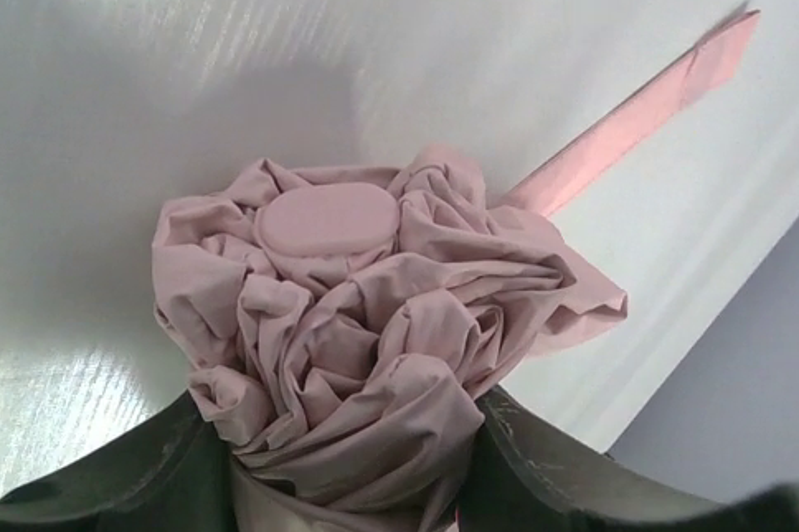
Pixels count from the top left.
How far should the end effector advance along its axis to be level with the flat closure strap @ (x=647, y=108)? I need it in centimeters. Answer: Close to 11.3cm.
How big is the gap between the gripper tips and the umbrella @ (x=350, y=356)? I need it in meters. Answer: The umbrella @ (x=350, y=356) is 0.045m away.
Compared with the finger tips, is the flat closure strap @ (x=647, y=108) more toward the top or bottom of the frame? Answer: The flat closure strap @ (x=647, y=108) is closer to the top edge than the finger tips.
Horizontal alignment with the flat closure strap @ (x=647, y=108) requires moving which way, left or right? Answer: Right.
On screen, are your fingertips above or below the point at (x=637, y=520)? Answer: In the photo, the fingertips are above the point at (x=637, y=520).
